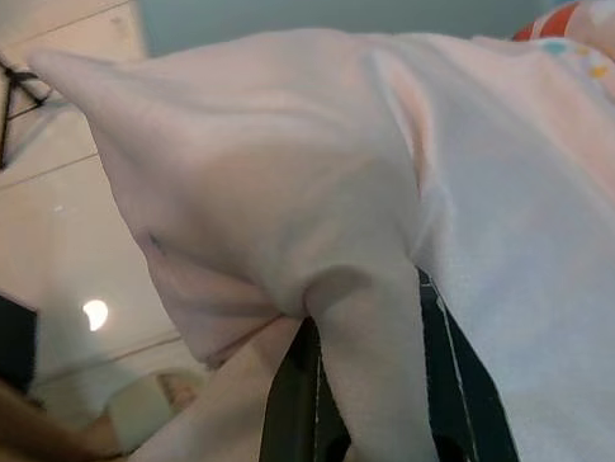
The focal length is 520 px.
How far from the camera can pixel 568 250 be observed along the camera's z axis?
11.5 cm

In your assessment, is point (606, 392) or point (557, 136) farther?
point (557, 136)

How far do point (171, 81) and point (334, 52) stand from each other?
0.145ft

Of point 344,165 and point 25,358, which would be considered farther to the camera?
point 25,358

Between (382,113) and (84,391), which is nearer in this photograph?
(382,113)

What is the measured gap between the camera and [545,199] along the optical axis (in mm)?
123

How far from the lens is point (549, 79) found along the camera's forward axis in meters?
0.155

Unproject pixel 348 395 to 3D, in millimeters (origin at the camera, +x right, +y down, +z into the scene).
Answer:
(5, 21, 68)

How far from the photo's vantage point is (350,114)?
10.9cm

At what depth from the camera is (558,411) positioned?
0.093m

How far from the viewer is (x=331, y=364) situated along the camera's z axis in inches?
2.78

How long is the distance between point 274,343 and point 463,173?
0.193 ft

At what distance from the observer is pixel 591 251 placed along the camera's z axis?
4.58 inches

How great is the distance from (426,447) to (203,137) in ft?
0.205

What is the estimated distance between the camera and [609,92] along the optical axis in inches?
6.32

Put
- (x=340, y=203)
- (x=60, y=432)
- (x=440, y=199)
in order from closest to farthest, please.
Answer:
(x=340, y=203) → (x=440, y=199) → (x=60, y=432)

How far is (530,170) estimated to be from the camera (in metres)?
0.130

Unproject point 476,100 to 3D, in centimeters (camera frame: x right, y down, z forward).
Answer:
(4.7, -3.6, 14.3)

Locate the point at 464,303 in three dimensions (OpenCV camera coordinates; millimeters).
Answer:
(31, 14, 102)

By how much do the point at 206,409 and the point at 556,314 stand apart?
0.242 ft

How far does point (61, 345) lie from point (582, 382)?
0.990 m

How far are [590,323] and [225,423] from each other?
7.6 cm

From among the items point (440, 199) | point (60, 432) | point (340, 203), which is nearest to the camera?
point (340, 203)
